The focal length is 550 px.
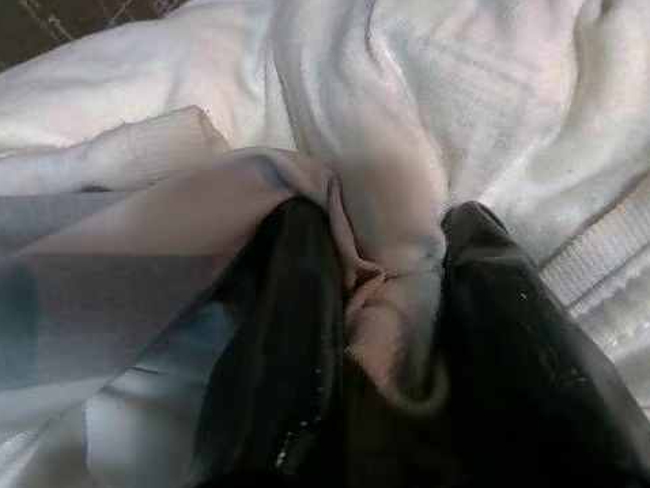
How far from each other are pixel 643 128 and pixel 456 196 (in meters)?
0.03

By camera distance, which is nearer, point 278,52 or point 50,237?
point 50,237

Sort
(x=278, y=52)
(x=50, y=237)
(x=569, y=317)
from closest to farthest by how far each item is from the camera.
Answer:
1. (x=569, y=317)
2. (x=50, y=237)
3. (x=278, y=52)

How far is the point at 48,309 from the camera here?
80mm

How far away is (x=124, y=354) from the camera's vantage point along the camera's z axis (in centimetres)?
8.3

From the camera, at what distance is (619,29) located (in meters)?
0.09

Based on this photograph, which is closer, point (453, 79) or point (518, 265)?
point (518, 265)

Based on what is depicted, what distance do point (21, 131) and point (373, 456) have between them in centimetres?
9.3

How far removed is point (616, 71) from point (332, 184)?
5.0 cm

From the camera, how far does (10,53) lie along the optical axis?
0.958ft

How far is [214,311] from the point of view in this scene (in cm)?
8.6

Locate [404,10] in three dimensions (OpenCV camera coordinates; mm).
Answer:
(14, -42, 95)

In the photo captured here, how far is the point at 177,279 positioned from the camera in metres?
0.08

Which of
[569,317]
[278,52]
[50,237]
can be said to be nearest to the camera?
[569,317]

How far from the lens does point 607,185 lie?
0.09 meters

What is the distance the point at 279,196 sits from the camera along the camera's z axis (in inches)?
3.51

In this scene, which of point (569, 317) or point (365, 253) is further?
point (365, 253)

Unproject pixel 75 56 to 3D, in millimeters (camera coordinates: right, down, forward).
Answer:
(-59, -44, 129)

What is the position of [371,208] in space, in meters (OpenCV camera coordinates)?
(0.008, -0.006, 0.089)

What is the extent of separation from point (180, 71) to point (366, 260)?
0.06 m

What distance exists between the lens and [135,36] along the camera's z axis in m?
0.13

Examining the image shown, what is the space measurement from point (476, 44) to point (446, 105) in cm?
1.2

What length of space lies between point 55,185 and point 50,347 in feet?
0.11
